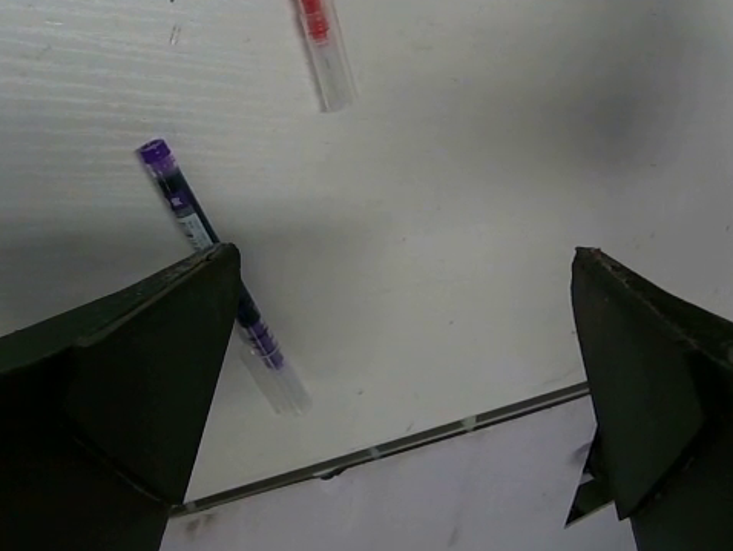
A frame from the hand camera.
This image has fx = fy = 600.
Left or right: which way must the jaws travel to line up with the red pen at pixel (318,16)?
Left
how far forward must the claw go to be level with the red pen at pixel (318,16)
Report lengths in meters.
~0.116 m
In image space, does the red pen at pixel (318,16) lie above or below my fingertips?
Above
